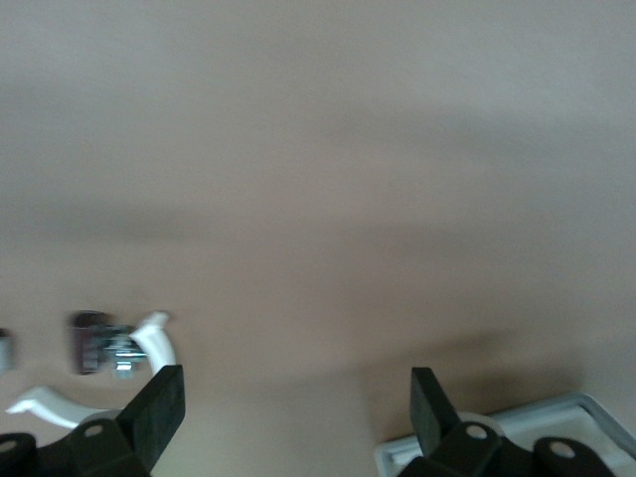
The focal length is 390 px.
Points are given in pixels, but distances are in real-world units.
* **straight-line distance the spot at pixel (157, 75) to the spot at pixel (380, 370):** 38.3 cm
* **measured depth of the spot at pixel (220, 381):** 44.5 cm
* **range to the spot at pixel (380, 370):** 45.7 cm
* **depth of the spot at pixel (298, 302):** 41.2 cm
